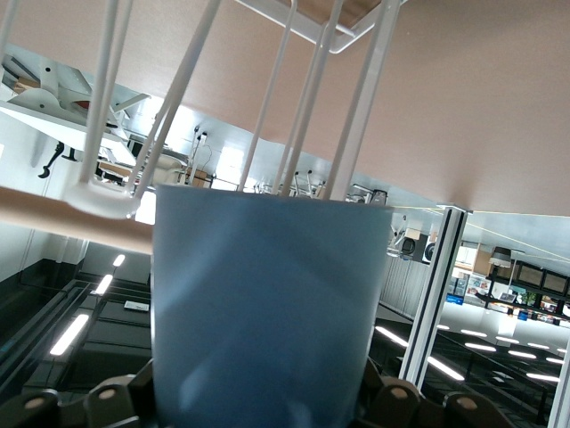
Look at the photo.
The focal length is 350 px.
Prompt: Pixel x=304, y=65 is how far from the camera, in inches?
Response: Pixel x=304, y=65 sits about 12.1 inches away.

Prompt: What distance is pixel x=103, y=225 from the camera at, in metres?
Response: 0.143 metres.

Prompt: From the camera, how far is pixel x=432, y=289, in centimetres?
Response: It's 75.6 centimetres away.

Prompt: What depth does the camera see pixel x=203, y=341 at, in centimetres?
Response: Maybe 9.3 centimetres.

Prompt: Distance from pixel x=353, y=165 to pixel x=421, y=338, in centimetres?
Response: Approximately 68.3 centimetres.

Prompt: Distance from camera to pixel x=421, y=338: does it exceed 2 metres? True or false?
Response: False

